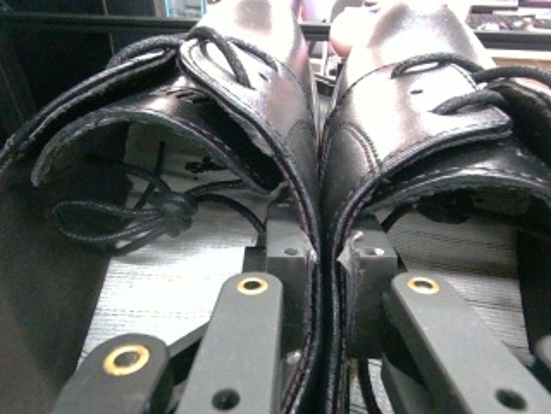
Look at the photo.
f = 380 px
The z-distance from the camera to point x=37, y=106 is 121.7 centimeters.
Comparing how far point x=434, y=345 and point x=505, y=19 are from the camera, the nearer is point x=434, y=345.
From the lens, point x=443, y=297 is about 7.3 centimeters away.
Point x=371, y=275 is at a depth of 8.3 centimeters.
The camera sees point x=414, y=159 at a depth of 9.3 centimeters.
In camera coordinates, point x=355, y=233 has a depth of 9.2 centimeters.
